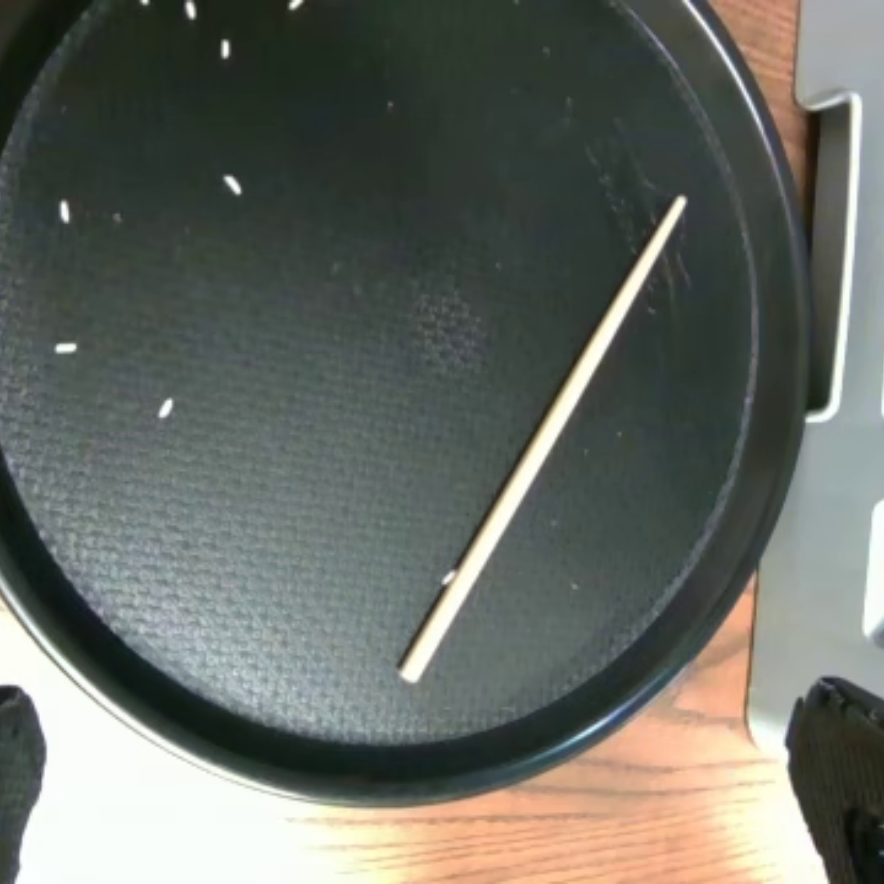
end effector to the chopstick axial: 23.4cm
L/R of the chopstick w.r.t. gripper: right
